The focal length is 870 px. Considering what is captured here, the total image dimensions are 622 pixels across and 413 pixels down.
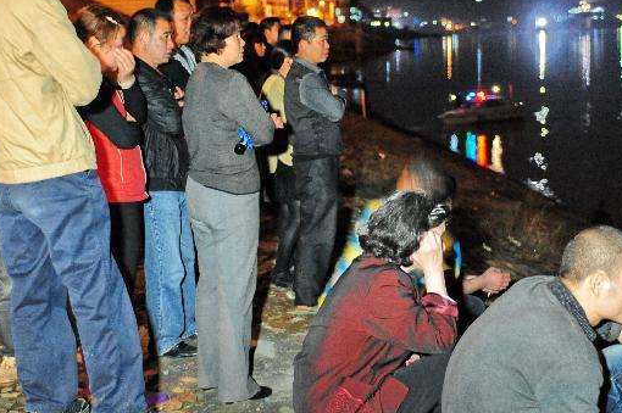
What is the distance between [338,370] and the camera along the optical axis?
4.08 m

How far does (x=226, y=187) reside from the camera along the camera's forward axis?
5.14 metres

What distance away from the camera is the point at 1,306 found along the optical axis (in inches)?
225

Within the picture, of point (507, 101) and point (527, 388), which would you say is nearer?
point (527, 388)

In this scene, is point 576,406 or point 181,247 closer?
point 576,406

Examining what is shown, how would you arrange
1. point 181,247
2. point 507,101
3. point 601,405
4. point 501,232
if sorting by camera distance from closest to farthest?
point 601,405, point 181,247, point 501,232, point 507,101

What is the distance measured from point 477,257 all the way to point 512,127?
40.0m

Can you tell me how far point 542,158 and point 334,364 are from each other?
1539 inches

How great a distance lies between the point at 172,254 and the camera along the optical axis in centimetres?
605

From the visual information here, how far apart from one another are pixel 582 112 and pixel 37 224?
6053 cm

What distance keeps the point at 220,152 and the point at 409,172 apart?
113 cm

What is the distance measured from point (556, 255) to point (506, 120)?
1519 inches

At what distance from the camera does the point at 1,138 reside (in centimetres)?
416

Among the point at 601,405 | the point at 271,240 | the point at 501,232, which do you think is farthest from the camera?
the point at 501,232

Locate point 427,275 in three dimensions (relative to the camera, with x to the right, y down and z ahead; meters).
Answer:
(0.55, 0.33, 4.12)

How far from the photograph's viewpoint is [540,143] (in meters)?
46.2

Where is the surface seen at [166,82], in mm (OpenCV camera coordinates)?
(-974, -841, 5872)

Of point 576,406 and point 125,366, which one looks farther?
point 125,366

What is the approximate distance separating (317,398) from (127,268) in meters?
1.97

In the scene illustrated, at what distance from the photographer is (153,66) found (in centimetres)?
591

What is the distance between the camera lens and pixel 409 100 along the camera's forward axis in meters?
70.0

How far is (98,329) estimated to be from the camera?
4.35m

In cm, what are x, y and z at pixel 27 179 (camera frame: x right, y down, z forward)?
(-133, -13, 411)
